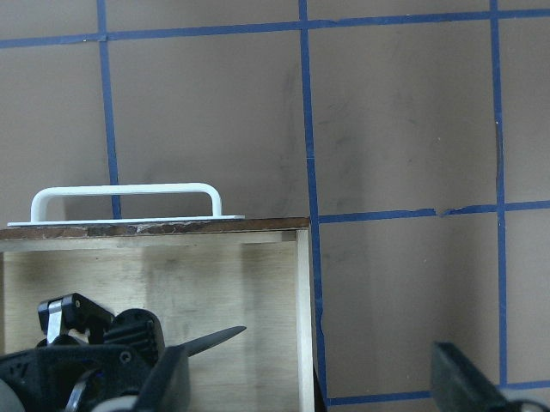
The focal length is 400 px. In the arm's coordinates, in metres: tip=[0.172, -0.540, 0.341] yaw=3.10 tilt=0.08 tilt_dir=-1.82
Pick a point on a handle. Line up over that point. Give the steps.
Handle: at (39, 206)
Spot straight below the gripper: (285, 263)
Gap right in the picture ≈ -0.220 m
Gap up in the picture ≈ 0.060 m
Picture right, in the arm's axes = (cos(yaw), sin(yaw)) = (cos(3.10), sin(3.10)) = (-0.999, 0.042)
Picture up, in the arm's axes = (-sin(yaw), cos(yaw)) = (-0.042, -0.999)
Move = gap right · picture right + gap up · picture up = -0.220 · (-0.999, 0.042) + 0.060 · (-0.042, -0.999) = (0.217, -0.069) m
Target = tip + move = (0.172, -0.540) + (0.217, -0.069) = (0.389, -0.609) m
Distance to move = √(0.217² + (-0.069)²) = 0.228 m
Lined up to begin with (within 0.02 m)? 0.228 ≥ 0.02, so no
